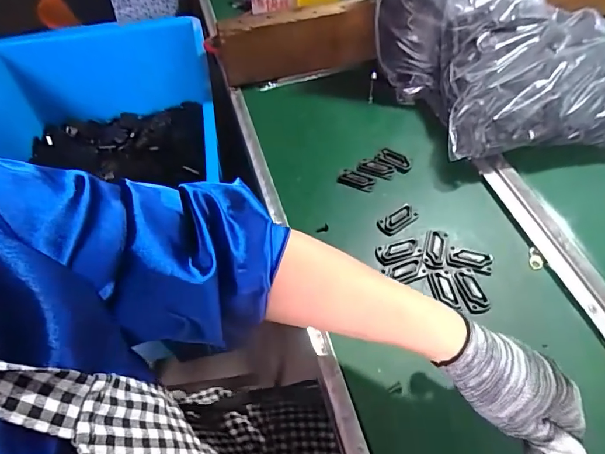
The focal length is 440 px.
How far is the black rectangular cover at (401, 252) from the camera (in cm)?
47.5
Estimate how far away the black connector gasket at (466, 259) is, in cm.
46.7
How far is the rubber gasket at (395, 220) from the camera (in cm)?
50.1
